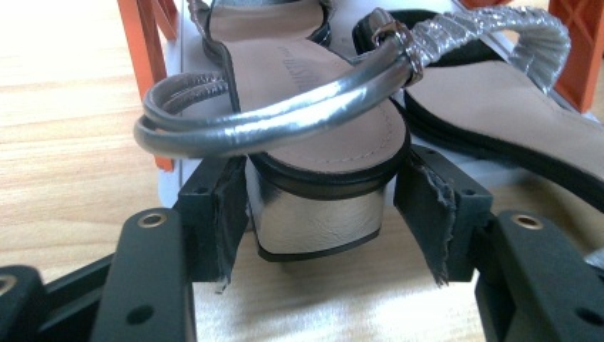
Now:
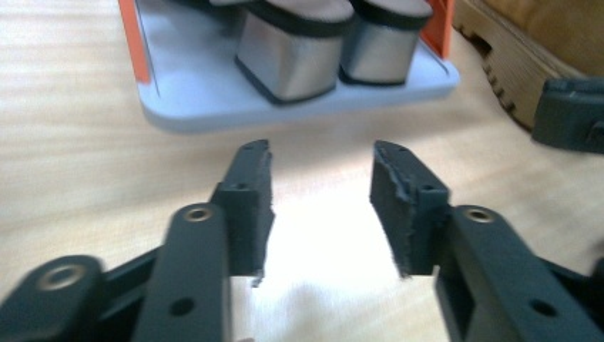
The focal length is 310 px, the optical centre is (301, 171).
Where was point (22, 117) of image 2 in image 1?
[41, 212]
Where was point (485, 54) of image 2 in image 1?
out of view
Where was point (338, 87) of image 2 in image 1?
hidden
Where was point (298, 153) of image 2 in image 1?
[349, 271]
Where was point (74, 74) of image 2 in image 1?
[105, 153]
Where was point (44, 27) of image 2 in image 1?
[91, 96]
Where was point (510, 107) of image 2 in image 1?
out of view
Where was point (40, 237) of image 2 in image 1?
out of view
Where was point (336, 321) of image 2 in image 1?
out of view
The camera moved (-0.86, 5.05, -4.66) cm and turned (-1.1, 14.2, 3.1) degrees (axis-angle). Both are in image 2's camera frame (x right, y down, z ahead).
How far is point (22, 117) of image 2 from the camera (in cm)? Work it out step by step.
Same point in image 1: (41, 212)
Lens distortion: small
Without the rotation = (41, 212) rotated by (1.1, -14.2, -3.1) degrees = (-123, 238)
Parallax in x = -123 − 22 = -145 px
Pixels from centre = -123 − 301 = -424 px
Depth = (focal length × move right − pixels from centre × move ahead) ÷ parallax = (310 × (-0.86) − (-424) × (-4.66)) ÷ (-145) = (-266.6 − 1975.84) ÷ (-145) = -2242.44 ÷ (-145) = 15.5 cm
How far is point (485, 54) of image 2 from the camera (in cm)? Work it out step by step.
Same point in image 1: out of view, so can't triangulate
Depth by eye ≈ 31.5 cm
